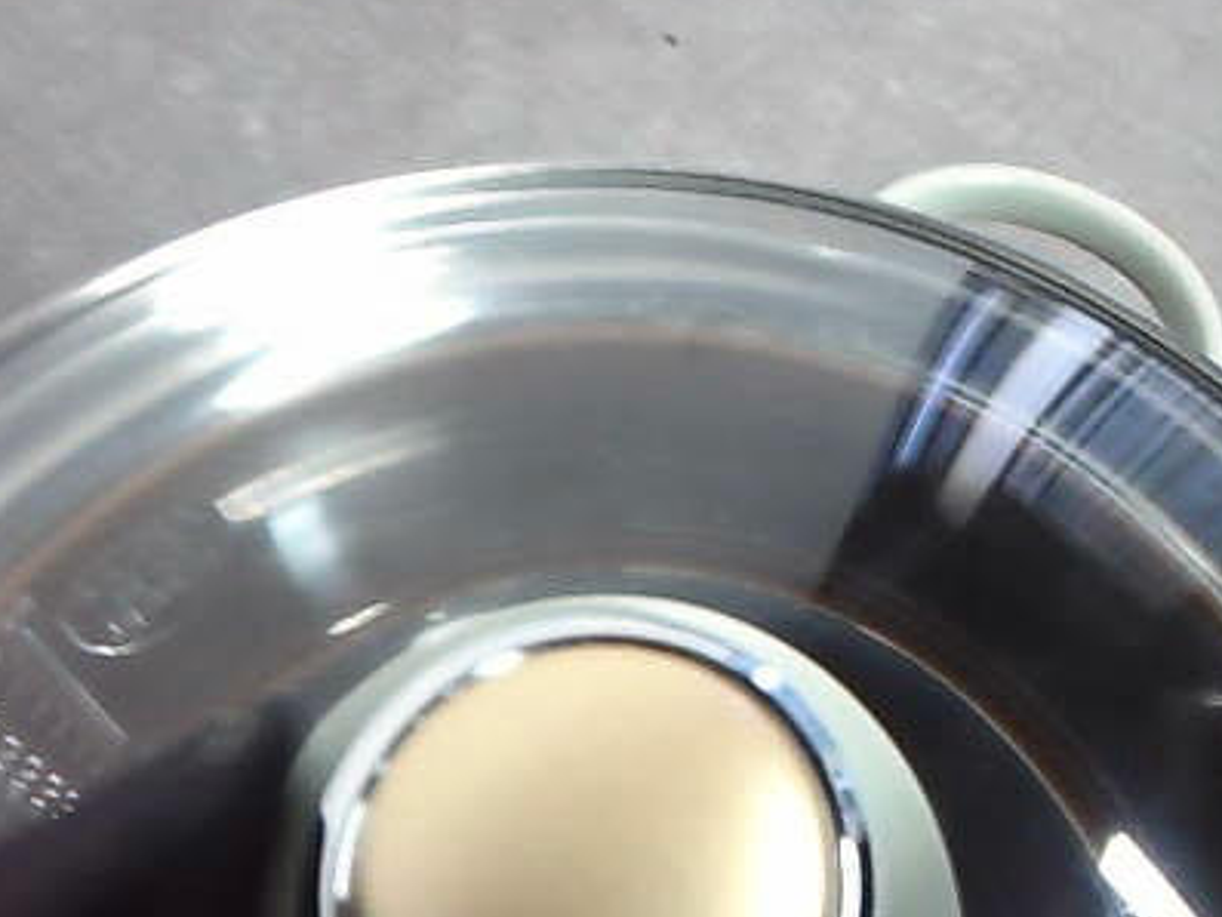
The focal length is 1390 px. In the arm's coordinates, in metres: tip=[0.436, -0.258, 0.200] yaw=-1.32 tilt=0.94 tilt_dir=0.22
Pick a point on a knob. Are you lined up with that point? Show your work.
Knob: pixel (589, 887)
Spot straight below the gripper: (742, 733)
Offset right in the image ≈ -0.013 m
Offset up in the image ≈ -0.018 m
Image right, in the arm's axes = (cos(yaw), sin(yaw)) = (cos(-1.32), sin(-1.32)) = (0.248, -0.969)
Image up, in the arm's axes = (-sin(yaw), cos(yaw)) = (0.969, 0.248)
Move = offset right · image right + offset up · image up = -0.013 · (0.248, -0.969) + (-0.018) · (0.969, 0.248) = (-0.021, 0.008) m
Goal = tip + move = (0.436, -0.258) + (-0.021, 0.008) = (0.415, -0.250) m
Distance to move = √((-0.021)² + 0.008²) = 0.022 m
Lined up (within 0.02 m)? 0.022 ≥ 0.02, so no
